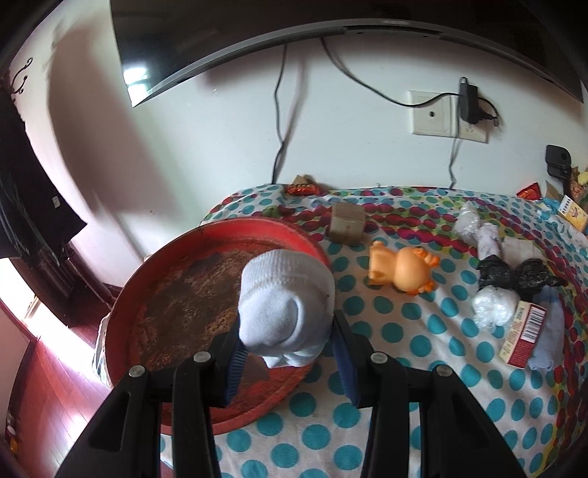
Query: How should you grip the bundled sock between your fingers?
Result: Gently but securely, without snagging it
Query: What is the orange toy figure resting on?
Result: The polka-dot tablecloth
Query: How distant is the red wrapper at (301,189) from the orange toy at (402,270) (inches)?
Result: 11.6
Query: Guess how far the rolled white sock at (287,301) is from the lens. Report lengths in inches.
Result: 3.5
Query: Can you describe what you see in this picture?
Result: Black gripper fingers hold a bundled pale sock near a round red tray on a table with a dotted cloth, where an orange toy, small boxes and more bundled fabric items are scattered beneath a wall-mounted screen.
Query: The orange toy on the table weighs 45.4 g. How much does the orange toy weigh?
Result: The orange toy weighs 45.4 g.
